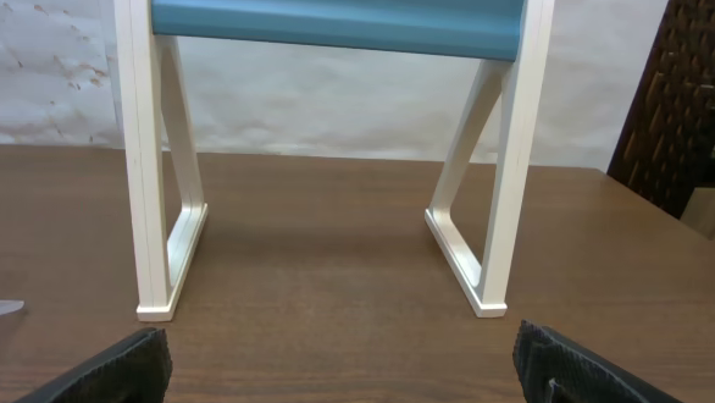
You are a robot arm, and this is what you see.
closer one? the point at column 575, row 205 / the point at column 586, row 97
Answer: the point at column 575, row 205
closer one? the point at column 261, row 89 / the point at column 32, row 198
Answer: the point at column 32, row 198
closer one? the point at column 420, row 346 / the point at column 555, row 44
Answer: the point at column 420, row 346
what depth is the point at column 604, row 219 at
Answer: 55.1cm
